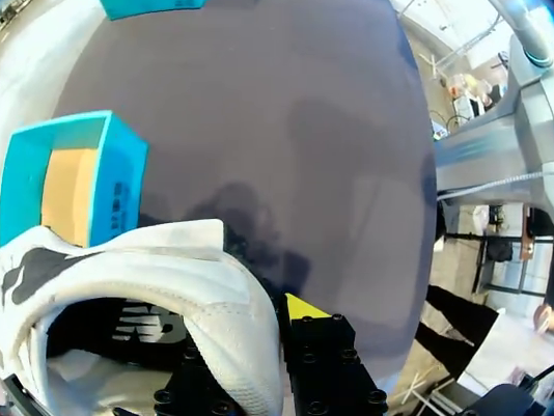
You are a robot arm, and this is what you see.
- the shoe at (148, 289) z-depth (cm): 7.1
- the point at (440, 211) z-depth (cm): 93.2
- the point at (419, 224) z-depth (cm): 43.2
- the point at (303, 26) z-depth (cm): 40.8
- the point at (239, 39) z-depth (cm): 37.5
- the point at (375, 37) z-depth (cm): 45.1
